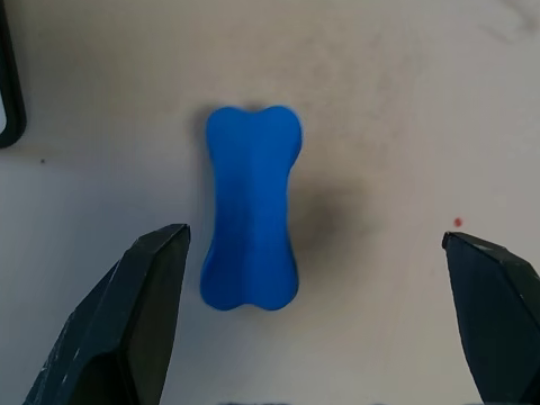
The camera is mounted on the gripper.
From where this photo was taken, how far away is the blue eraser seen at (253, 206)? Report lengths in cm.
approximately 15 cm
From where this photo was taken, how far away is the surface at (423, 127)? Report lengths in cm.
approximately 16 cm
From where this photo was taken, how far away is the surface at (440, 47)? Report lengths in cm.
approximately 17 cm
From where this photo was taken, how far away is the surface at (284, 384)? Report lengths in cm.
approximately 16 cm
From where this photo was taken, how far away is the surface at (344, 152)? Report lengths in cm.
approximately 16 cm
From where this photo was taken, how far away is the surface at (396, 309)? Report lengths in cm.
approximately 16 cm
